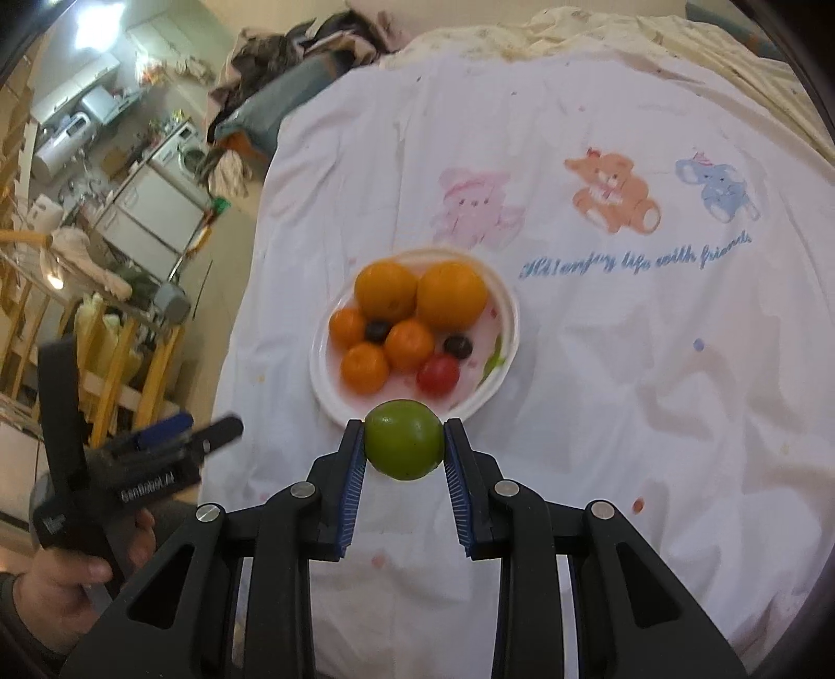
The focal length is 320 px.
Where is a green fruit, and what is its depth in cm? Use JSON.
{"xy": [403, 440], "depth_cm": 11.0}
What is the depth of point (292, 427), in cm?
29.8
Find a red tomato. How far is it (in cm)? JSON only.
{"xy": [438, 375], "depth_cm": 25.5}
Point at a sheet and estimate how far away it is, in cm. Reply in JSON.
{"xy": [599, 365], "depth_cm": 21.5}
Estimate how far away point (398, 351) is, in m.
0.271
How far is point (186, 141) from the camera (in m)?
1.812
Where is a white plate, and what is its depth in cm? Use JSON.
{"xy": [509, 308], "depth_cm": 26.1}
